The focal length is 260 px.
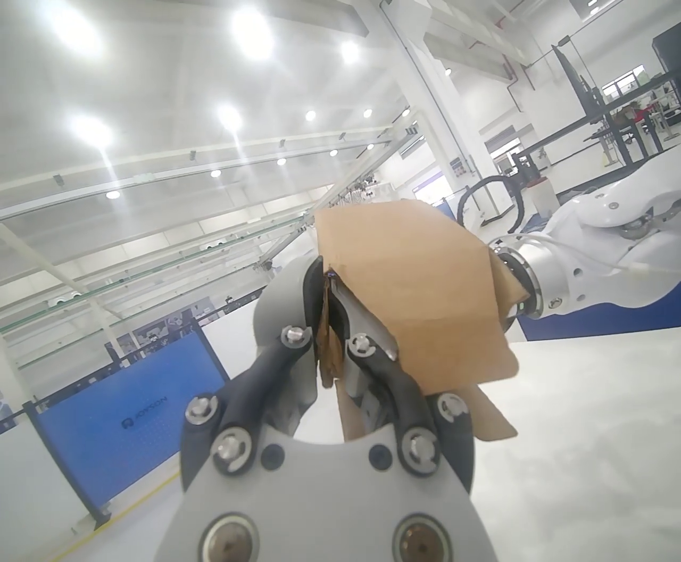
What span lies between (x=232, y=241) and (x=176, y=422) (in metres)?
4.826

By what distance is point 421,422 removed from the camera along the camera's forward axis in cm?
6.6

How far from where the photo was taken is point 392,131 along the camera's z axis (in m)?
6.331

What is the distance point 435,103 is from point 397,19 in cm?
199.3

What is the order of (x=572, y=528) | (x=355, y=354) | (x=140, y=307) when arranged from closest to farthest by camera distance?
(x=355, y=354) < (x=572, y=528) < (x=140, y=307)

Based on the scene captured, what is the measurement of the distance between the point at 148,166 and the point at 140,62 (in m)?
1.482

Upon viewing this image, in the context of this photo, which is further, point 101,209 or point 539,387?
point 101,209

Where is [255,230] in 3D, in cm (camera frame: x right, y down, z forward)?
(-208.3, -140.2, 701.0)

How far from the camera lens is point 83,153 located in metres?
3.631

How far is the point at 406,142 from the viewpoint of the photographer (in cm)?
644.9

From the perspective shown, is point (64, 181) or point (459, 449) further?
point (64, 181)

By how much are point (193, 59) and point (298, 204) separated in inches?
166.35

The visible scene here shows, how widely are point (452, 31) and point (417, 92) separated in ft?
6.462

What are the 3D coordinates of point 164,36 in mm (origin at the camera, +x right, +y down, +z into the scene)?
(-2426, -3555, 3372)

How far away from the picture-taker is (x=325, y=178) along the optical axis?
7.193m

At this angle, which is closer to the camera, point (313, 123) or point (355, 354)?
point (355, 354)

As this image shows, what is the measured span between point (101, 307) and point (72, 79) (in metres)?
3.861

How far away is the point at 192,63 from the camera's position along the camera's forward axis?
3.811 metres

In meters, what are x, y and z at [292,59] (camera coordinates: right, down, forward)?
(-0.744, -4.339, 4.803)

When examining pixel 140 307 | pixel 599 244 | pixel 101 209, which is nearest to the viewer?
pixel 599 244

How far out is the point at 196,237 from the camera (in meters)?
5.959

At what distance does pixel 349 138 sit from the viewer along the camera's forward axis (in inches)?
236.96

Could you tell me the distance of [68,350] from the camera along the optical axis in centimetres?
406.0
